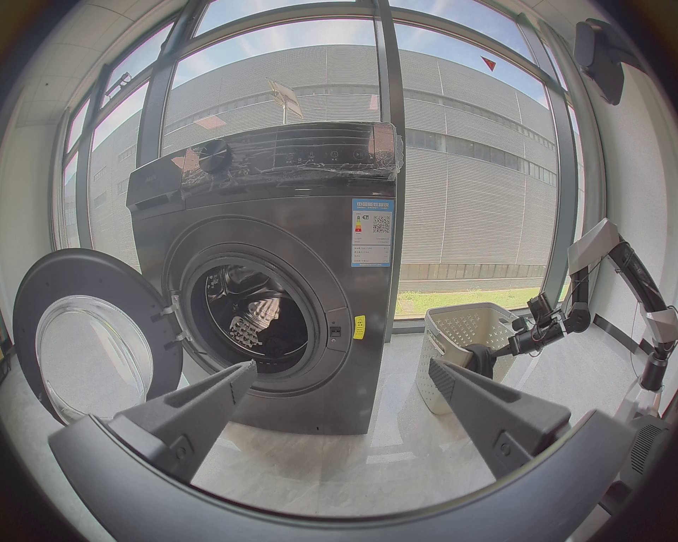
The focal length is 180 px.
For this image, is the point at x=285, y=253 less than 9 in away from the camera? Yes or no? no
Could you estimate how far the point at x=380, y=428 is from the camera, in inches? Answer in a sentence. The point at x=380, y=428 appears at a camera distance of 20.3 in.
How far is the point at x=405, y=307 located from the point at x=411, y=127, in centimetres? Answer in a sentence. The 3D distance between the point at x=405, y=307 and the point at x=411, y=127 comes to 97.5 cm.
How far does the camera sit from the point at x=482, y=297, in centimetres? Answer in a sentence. The estimated depth of the point at x=482, y=297 from the camera is 102.9 cm.
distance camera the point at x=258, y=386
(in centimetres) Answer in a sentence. The z-distance from the camera to the point at x=258, y=386 is 41.4 cm.
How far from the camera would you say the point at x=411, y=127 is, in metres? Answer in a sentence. In this image, the depth of the point at x=411, y=127 is roughly 0.720 m.
